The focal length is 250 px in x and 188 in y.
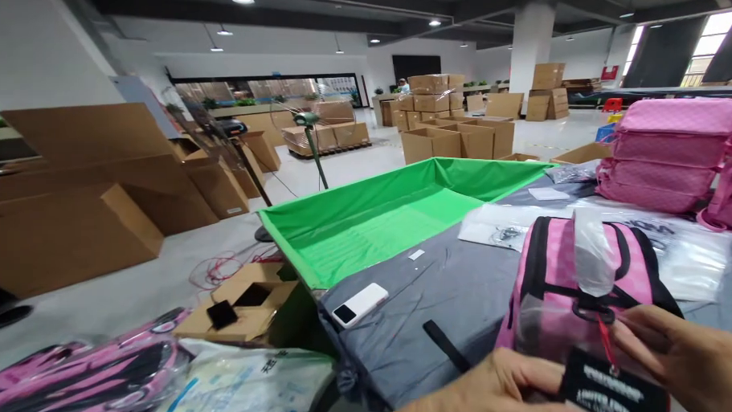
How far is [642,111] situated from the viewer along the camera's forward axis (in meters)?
0.690

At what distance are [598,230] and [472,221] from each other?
2.602 ft

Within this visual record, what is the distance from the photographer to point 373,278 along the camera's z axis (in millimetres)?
863

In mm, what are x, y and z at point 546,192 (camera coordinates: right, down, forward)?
(935, -79, 1156)

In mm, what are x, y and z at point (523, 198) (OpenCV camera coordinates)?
(793, -41, 1160)

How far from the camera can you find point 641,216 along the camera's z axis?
0.859m

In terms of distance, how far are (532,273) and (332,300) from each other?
656mm

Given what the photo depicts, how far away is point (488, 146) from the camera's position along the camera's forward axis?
2830 millimetres

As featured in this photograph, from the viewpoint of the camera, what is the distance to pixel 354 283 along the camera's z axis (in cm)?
86.3

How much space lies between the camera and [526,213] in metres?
1.032

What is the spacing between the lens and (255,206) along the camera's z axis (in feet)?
10.900

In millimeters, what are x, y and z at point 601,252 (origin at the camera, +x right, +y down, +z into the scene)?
(254, 72, 240)

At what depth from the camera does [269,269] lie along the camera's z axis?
1.602m

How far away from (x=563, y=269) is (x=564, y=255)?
2.4 centimetres

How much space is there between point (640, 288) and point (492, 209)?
2.984ft

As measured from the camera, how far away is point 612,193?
994 mm
